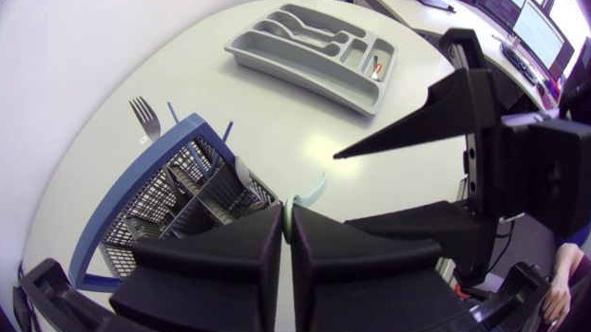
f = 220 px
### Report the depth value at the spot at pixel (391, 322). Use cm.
about 2.8 cm

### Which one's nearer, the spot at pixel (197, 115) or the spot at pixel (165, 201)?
the spot at pixel (197, 115)

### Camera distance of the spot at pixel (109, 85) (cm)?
about 42.3 cm

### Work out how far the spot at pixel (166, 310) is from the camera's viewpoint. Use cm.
about 2.7 cm

